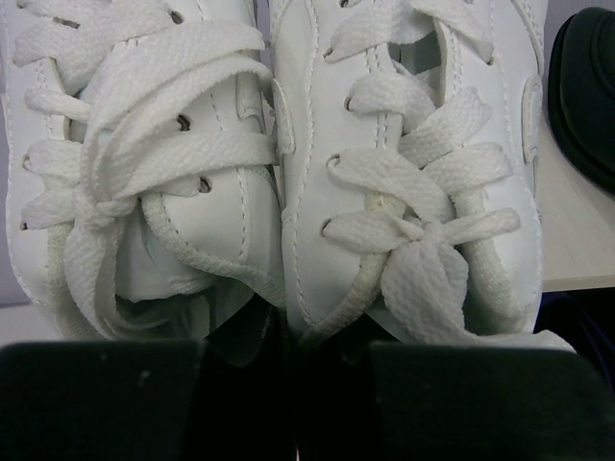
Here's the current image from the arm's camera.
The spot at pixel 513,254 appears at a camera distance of 8.0 cm.
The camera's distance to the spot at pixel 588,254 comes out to 23.3 cm.
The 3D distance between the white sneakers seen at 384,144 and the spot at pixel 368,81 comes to 1.3 cm.
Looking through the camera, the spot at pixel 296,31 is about 8.3 cm away.
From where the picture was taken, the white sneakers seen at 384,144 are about 7.6 cm away.
